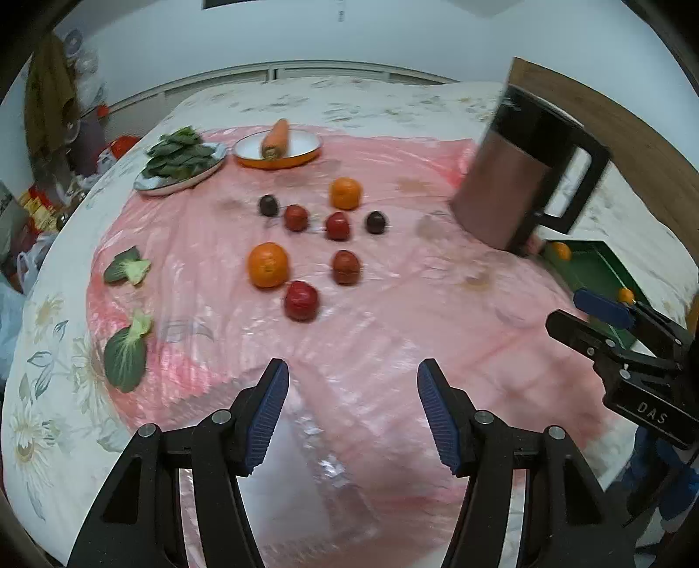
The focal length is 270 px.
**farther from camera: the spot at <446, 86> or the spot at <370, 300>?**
the spot at <446, 86>

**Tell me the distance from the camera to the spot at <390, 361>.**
8.5 inches

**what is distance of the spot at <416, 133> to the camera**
23.1 inches

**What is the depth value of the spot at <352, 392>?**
7.8 inches

